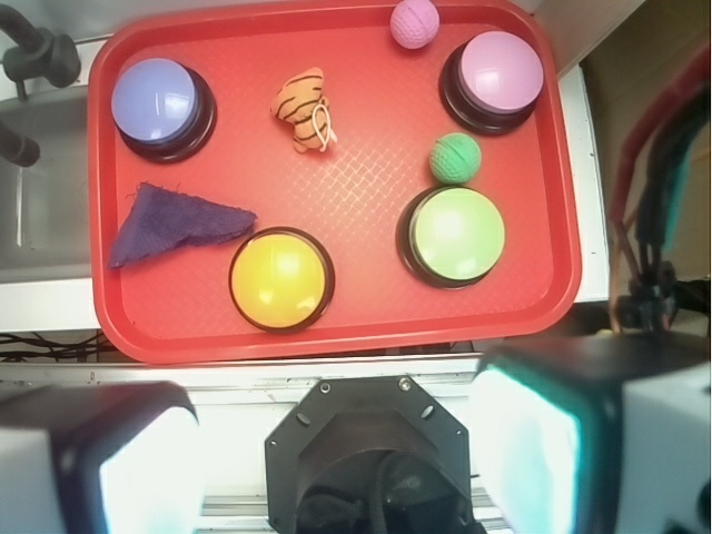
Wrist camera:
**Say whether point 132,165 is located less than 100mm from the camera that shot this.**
no

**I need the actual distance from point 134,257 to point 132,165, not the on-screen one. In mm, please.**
Best guess: 90mm.

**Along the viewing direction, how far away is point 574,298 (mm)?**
The depth is 328mm.

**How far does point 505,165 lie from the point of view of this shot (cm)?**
Depth: 33.9cm.

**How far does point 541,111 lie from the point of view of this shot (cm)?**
I'd say 33.7cm.

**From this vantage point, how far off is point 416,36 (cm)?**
About 32.1cm from the camera.

